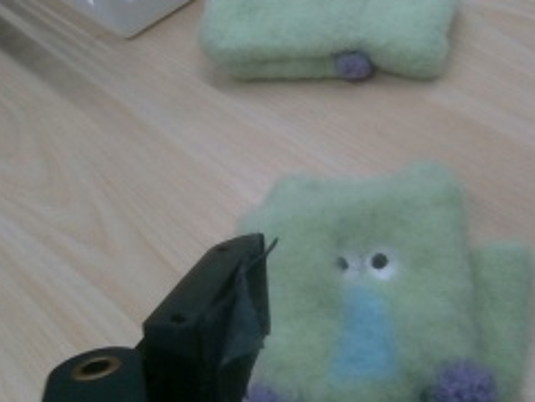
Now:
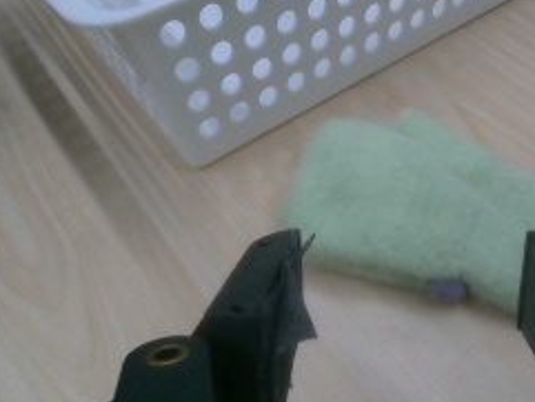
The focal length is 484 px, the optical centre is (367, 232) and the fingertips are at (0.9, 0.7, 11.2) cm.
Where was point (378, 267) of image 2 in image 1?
[289, 56]
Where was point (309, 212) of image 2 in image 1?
[223, 24]
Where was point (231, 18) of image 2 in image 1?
out of view
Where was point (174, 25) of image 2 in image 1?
out of view
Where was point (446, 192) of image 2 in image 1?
out of view
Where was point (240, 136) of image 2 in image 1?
[163, 7]
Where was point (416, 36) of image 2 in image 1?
out of view
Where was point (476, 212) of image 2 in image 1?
out of view
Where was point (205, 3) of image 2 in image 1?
out of view
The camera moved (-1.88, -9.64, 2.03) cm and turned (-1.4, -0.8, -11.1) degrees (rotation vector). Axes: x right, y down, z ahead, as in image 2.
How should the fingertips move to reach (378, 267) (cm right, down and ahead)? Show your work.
In image 1: (289, 56)
Lens distortion: small
With the camera's turn undone = (289, 56) rotated by (1.4, 0.8, 11.1) degrees = (332, 32)
Disparity in y = 32 - 267 = -235 px
Pixels from centre = 32 - 232 = -200 px
Depth = (focal length · move down - pixels from centre · move ahead) / disparity = (484 · (-9.64) - (-200) · 2.03) / (-235) = (-4665.76 - (-406)) / (-235) = -4259.76 / (-235) = 18.1 cm
Right of the camera = (x - centre x) · depth / focal length = (378 - 367) · 18.1 / 484 = 0.4 cm
Down from the camera = (y - centre y) · depth / focal length = (267 - 232) · 18.1 / 484 = 1.3 cm
Offset = (right, down, depth) - fingertips = (0.4, 1.3, 18.1) - (0.9, 0.7, 11.2) = (-0.5, 0.6, 6.9) cm
Would closing now pinch that exact spot? no
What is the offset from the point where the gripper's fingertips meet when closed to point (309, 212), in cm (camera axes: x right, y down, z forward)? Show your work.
In image 1: (223, 24)
Lens distortion: small
With the camera's turn undone = (223, 24) rotated by (1.4, 0.8, 11.1) degrees = (273, -13)
Disparity in y = -13 - 212 = -225 px
Pixels from centre = -13 - 232 = -245 px
Depth = (focal length · move down - pixels from centre · move ahead) / disparity = (484 · (-9.64) - (-245) · 2.03) / (-225) = (-4665.76 - (-497.35)) / (-225) = -4168.41 / (-225) = 18.5 cm
Right of the camera = (x - centre x) · depth / focal length = (309 - 367) · 18.5 / 484 = -2.2 cm
Down from the camera = (y - centre y) · depth / focal length = (212 - 232) · 18.5 / 484 = -0.8 cm
Offset = (right, down, depth) - fingertips = (-2.2, -0.8, 18.5) - (0.9, 0.7, 11.2) = (-3.1, -1.5, 7.3) cm
Would closing now pinch that exact spot? no
